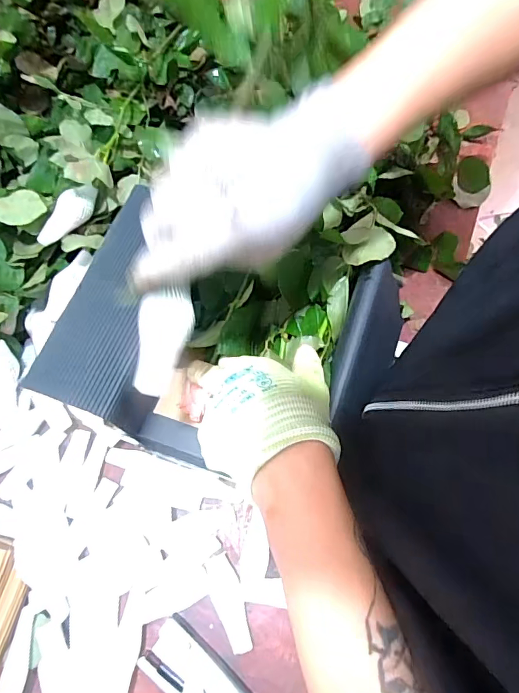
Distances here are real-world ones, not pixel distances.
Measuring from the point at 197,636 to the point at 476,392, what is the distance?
0.36 m

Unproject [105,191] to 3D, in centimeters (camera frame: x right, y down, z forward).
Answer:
(-17.5, -17.6, 47.5)

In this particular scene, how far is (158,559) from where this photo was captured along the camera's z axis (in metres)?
0.42

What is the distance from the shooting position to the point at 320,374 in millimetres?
319

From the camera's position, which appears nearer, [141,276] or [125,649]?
[141,276]

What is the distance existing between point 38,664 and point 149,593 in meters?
0.11

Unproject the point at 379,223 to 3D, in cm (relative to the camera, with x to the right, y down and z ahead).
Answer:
(11.6, -11.9, 40.6)

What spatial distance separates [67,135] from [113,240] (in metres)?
0.21

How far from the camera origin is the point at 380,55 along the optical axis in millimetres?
248

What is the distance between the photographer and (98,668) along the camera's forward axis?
389 millimetres

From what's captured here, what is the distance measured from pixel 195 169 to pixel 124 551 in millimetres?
381

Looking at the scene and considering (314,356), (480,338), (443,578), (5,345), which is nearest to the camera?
(443,578)

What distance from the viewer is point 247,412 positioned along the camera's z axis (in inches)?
10.51

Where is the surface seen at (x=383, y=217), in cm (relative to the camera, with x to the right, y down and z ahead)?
(12.1, -12.6, 40.7)

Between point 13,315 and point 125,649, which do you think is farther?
point 13,315

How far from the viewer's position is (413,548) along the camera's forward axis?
0.666ft

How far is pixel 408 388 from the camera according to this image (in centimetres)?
28.0

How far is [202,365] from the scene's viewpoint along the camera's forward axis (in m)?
0.37

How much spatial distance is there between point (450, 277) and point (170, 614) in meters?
0.51

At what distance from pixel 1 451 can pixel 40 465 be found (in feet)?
0.17

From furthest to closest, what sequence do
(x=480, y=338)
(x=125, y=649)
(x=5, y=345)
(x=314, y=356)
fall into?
(x=5, y=345)
(x=125, y=649)
(x=314, y=356)
(x=480, y=338)

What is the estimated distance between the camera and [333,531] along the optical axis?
0.23 m

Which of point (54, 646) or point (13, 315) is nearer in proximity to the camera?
point (54, 646)
